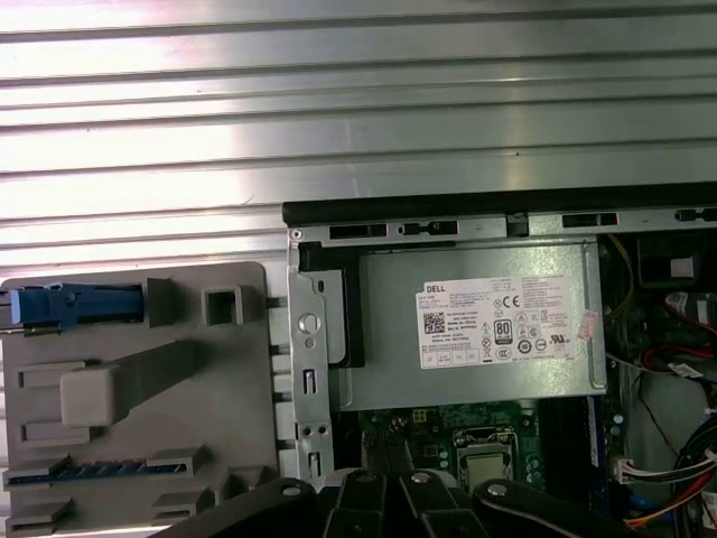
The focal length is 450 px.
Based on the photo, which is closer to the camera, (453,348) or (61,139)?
(453,348)

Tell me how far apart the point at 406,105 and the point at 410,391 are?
26.1 centimetres

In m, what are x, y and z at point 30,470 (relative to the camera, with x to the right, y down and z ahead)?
(-0.250, 0.150, 0.337)

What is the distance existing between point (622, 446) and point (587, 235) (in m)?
0.234

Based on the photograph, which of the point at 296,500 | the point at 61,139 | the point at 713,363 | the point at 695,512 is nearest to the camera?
the point at 296,500

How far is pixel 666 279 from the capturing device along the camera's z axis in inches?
8.95

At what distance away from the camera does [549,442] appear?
0.356m

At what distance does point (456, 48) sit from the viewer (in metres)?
0.383

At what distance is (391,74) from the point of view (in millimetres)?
381

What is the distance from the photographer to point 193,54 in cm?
37.8

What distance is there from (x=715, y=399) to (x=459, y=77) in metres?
0.322

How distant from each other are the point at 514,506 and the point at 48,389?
38.7 cm

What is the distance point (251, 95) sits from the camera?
37.9cm

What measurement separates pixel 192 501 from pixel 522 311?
0.958ft

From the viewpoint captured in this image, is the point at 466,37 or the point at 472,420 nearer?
the point at 472,420

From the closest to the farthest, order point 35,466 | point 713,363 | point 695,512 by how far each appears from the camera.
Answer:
1. point 713,363
2. point 695,512
3. point 35,466

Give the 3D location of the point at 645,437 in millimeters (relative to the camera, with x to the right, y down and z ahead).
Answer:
(236, 133, 359)

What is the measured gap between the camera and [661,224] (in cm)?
21.3

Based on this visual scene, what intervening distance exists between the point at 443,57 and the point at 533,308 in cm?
26.2

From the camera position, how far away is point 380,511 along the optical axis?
96 mm

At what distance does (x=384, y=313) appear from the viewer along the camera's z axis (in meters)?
0.218

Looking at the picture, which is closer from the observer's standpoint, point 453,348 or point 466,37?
point 453,348

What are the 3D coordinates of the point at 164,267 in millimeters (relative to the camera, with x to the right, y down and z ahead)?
(-163, -7, 374)
